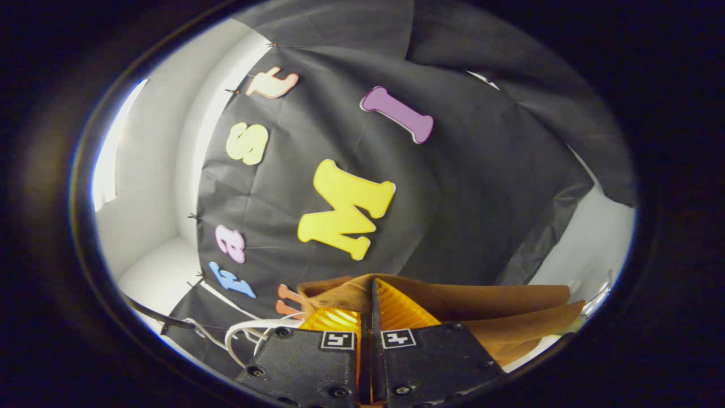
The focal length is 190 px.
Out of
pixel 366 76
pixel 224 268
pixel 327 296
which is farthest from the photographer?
pixel 224 268

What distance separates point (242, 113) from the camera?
60.3 cm

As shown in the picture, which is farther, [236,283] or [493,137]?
[236,283]

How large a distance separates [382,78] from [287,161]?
1.745ft

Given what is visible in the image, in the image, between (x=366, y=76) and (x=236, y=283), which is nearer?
(x=366, y=76)

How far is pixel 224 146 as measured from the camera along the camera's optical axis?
2.073ft

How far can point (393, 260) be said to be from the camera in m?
0.645

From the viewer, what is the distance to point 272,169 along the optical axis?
62.5cm

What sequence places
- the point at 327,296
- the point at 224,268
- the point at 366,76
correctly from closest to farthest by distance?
1. the point at 327,296
2. the point at 366,76
3. the point at 224,268

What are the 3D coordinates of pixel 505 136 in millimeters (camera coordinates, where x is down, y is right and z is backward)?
(-360, 628, -559)

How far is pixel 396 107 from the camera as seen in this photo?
1.844 ft

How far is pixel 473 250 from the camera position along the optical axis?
644mm

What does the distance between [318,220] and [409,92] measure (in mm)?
661

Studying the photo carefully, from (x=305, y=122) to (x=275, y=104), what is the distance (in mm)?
208

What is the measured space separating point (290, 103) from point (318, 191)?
17.24 inches

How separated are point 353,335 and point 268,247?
2.352 ft

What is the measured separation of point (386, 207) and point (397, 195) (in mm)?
61

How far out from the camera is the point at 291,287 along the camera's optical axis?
678 mm

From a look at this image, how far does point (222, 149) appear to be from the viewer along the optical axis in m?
0.635

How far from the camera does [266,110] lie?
23.36 inches

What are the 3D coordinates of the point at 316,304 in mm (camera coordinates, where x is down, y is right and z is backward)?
(69, -30, -98)

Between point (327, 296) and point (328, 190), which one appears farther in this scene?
point (328, 190)

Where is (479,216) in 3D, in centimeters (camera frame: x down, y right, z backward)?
(3.5, 46.4, -62.4)
